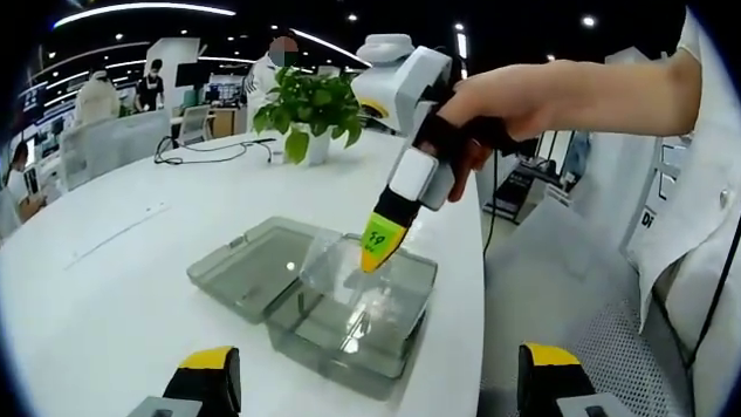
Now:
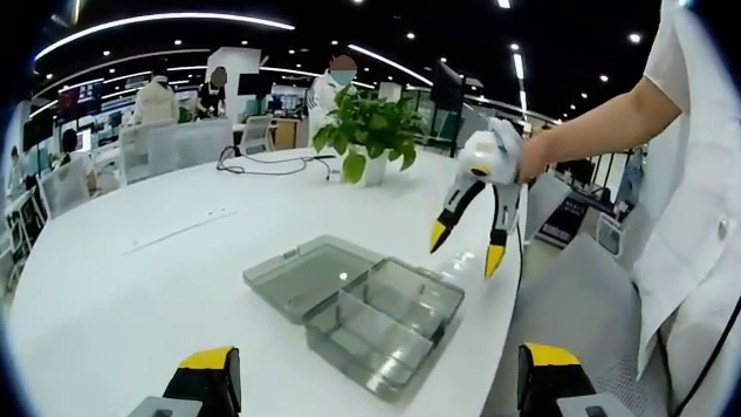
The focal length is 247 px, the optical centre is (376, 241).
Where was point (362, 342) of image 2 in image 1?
[333, 333]
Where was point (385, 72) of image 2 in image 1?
[324, 55]
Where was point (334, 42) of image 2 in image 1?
[274, 27]
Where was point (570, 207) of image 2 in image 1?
[515, 180]
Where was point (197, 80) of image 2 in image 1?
[136, 75]
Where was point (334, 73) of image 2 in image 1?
[273, 55]
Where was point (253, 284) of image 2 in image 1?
[200, 281]
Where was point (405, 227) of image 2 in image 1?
[357, 203]
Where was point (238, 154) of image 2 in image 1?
[176, 145]
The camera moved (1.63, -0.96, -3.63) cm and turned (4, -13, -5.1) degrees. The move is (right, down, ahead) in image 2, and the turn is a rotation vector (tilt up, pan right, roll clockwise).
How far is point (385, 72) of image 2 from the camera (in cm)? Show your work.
Same point in image 1: (324, 55)
Lens distortion: too large to triangulate
Depth by eye ~ 471.3 cm
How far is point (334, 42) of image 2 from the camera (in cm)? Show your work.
Same point in image 1: (274, 27)
Lens distortion: too large to triangulate
Depth by eye ~ 375.0 cm
